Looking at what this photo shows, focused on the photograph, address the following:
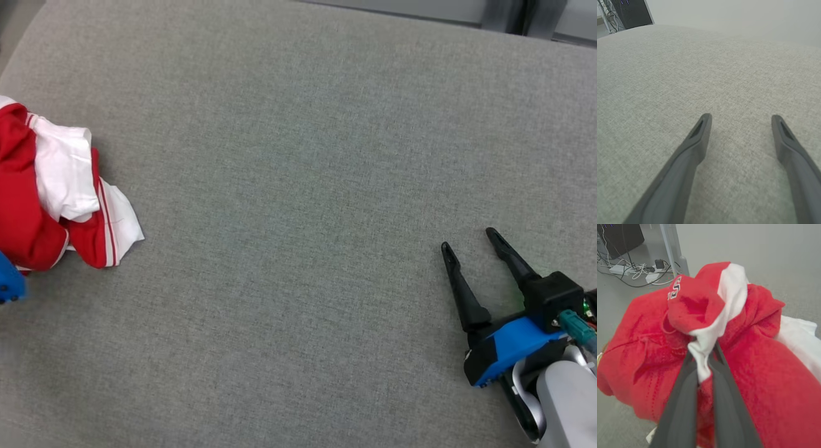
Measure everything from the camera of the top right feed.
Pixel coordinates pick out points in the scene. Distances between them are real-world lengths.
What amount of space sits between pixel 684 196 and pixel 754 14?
618 millimetres

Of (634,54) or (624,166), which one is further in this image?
(634,54)

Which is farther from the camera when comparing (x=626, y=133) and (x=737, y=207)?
(x=626, y=133)

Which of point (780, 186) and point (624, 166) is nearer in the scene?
point (780, 186)

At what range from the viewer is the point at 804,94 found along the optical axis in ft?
0.400

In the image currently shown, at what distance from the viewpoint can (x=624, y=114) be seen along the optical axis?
0.497ft

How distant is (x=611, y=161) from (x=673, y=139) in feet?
0.138

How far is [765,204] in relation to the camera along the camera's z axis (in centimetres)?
7.2

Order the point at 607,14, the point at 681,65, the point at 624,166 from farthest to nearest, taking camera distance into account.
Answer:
1. the point at 607,14
2. the point at 681,65
3. the point at 624,166

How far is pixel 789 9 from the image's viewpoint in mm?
428

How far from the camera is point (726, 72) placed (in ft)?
0.570

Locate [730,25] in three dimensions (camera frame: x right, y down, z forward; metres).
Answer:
(0.086, -0.361, 0.620)

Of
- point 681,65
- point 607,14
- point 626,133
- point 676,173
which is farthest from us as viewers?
point 607,14

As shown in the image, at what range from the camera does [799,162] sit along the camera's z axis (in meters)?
0.064

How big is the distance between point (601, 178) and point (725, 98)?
10.2 cm

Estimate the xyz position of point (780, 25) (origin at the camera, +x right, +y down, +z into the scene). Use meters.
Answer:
(0.240, -0.296, 0.474)

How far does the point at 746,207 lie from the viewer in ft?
0.242

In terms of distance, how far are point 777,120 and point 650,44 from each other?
0.283 metres

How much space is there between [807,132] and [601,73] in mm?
257

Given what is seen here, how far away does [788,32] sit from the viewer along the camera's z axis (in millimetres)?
468

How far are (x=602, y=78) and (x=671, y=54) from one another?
92 millimetres

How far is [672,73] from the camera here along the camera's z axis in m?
0.193

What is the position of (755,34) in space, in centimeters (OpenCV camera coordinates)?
(17.5, -30.1, 55.7)
